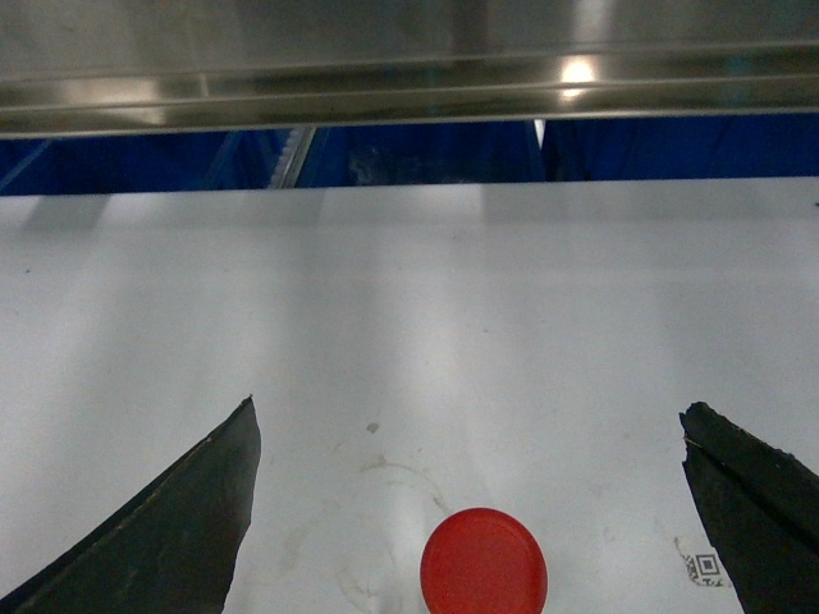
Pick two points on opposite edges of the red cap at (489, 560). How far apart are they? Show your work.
True span ≈ 3.6 cm
Endpoints: (421, 560), (544, 560)
Span in the image = 544 - 421 = 123 px
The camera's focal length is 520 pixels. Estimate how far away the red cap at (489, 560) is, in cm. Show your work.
Distance = focal length × true span / span in the image = 520 × 3.6 / 123 = 15.2 cm
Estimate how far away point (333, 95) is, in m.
0.26
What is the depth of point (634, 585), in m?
0.21
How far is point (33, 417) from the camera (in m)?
0.27
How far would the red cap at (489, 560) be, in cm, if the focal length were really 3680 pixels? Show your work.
Distance = focal length × true span / span in the image = 3680 × 3.6 / 123 = 107.7 cm
